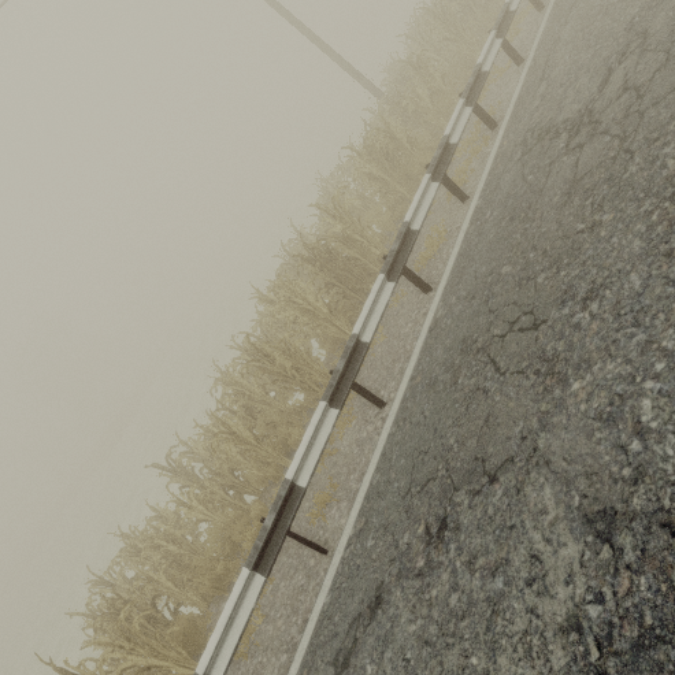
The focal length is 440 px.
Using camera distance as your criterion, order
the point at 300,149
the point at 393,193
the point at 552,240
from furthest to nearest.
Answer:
1. the point at 300,149
2. the point at 393,193
3. the point at 552,240

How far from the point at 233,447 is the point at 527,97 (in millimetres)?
7835

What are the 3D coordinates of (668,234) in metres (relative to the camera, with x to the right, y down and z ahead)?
(2.52, -0.77, 3.64)

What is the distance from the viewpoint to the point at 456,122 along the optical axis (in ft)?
25.3

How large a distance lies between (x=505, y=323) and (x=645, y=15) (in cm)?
458

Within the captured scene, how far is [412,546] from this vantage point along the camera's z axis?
3786 millimetres

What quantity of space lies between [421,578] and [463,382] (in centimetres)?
195

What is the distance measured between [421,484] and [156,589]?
5557 millimetres

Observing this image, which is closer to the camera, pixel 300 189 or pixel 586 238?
pixel 586 238

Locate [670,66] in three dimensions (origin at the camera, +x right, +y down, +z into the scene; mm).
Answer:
(3358, -2733, 4973)

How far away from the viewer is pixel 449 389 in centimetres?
473

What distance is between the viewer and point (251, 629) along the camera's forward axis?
206 inches

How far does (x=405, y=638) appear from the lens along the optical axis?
129 inches

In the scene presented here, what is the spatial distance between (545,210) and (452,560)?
13.0 feet

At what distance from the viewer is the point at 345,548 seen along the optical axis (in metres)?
4.58

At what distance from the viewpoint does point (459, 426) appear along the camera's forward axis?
4245 millimetres

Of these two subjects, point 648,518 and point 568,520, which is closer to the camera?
point 648,518

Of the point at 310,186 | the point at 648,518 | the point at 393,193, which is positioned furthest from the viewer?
the point at 310,186

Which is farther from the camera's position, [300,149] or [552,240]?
[300,149]

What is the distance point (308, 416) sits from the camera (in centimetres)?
789

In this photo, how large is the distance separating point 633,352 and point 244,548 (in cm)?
547
